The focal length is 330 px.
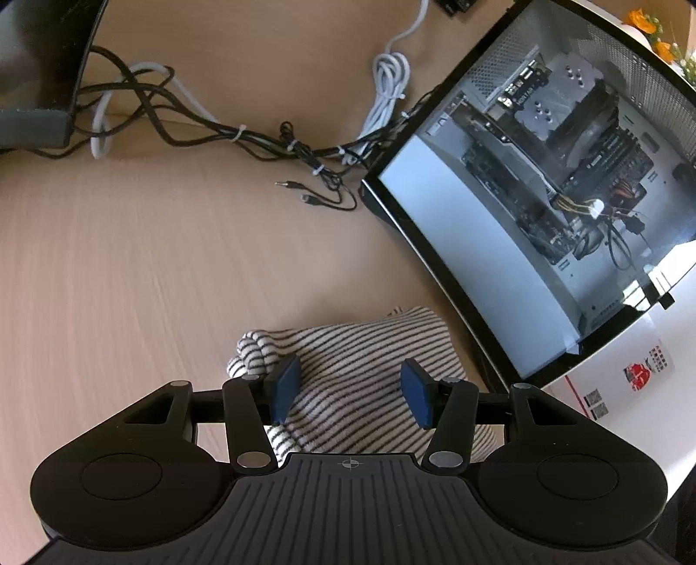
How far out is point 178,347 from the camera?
0.559 ft

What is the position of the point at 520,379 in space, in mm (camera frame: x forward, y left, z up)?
(313, -190, -94)

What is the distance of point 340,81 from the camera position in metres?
0.352

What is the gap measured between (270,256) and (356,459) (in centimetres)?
22.5

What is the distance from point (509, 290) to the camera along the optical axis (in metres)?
0.320

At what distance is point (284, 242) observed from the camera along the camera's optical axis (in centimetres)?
29.0

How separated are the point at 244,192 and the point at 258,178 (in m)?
0.038

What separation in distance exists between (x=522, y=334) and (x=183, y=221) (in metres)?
0.339

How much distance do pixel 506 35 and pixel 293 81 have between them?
0.270 meters

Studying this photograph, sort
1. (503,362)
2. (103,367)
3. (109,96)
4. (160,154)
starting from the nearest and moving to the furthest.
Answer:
(103,367) → (109,96) → (160,154) → (503,362)

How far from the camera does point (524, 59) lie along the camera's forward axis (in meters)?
0.266

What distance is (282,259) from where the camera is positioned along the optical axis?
0.273 metres

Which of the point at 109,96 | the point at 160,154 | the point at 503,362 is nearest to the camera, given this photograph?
the point at 109,96

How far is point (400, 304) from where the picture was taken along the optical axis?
0.339 meters

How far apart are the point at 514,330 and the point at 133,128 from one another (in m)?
0.451

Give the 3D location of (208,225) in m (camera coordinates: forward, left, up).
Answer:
(0.245, 0.111, 0.054)

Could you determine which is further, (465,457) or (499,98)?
(499,98)

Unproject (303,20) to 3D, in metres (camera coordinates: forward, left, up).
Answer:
(0.258, 0.045, 0.289)

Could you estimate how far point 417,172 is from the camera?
389 mm

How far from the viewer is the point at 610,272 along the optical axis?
0.785ft

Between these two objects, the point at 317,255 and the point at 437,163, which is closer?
the point at 317,255

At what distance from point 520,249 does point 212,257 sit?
29.3 centimetres
